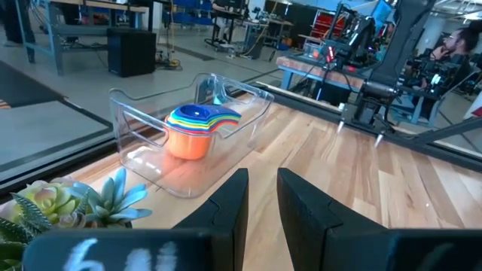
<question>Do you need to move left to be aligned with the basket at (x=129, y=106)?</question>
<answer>yep</answer>
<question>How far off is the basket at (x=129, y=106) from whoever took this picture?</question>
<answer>Somewhere near 0.298 metres.</answer>
